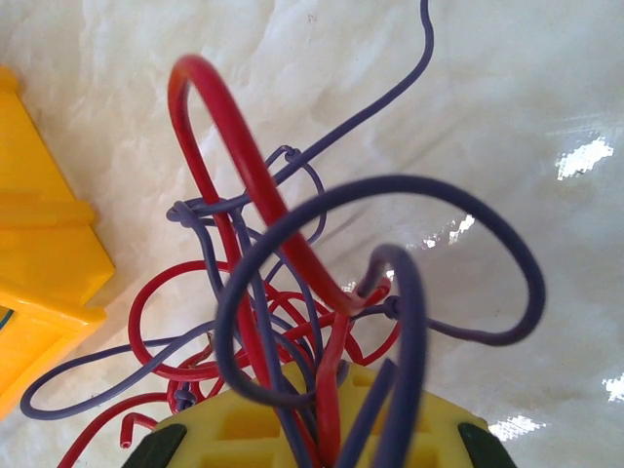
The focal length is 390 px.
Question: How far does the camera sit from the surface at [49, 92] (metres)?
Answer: 0.199 metres

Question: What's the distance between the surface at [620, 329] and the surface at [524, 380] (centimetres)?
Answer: 3.0 centimetres

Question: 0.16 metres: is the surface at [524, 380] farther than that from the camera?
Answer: No

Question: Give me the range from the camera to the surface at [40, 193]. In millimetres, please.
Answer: 170 millimetres

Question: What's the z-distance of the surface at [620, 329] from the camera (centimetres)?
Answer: 10.4 centimetres

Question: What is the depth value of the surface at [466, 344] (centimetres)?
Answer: 12.2 centimetres

